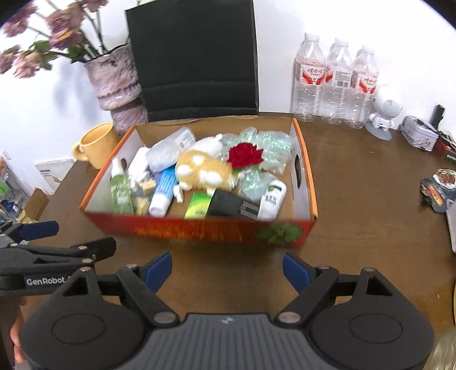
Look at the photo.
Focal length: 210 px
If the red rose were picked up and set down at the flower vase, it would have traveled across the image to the left.
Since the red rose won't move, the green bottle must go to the right in the image to meet it.
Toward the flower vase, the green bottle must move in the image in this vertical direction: up.
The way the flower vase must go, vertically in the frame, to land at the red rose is down.
